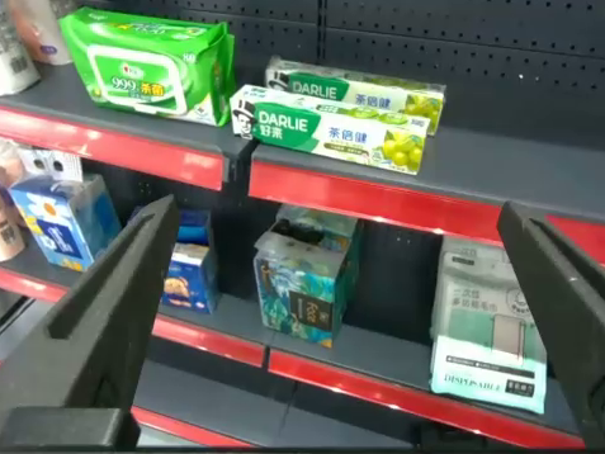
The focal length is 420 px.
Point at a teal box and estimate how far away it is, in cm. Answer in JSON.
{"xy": [66, 207], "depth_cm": 67.6}
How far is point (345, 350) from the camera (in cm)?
70.5
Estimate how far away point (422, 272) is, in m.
0.795
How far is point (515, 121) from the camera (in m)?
0.525
